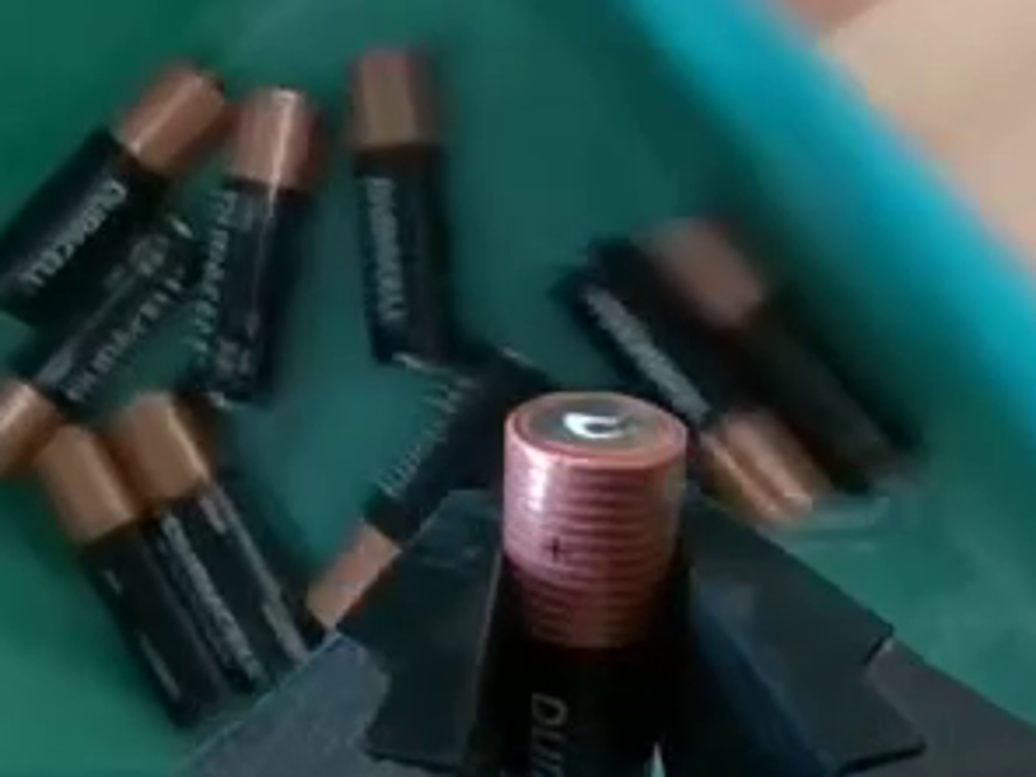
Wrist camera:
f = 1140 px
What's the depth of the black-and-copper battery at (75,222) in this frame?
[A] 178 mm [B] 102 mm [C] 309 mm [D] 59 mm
A
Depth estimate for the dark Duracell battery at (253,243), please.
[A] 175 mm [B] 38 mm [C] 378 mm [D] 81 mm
A
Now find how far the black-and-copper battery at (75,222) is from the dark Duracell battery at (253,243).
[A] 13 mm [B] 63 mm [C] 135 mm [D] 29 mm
D
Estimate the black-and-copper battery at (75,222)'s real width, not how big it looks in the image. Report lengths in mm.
16 mm.
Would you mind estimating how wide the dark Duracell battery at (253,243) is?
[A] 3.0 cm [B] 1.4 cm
B
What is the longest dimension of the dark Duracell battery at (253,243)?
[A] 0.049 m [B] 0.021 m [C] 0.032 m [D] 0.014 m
A
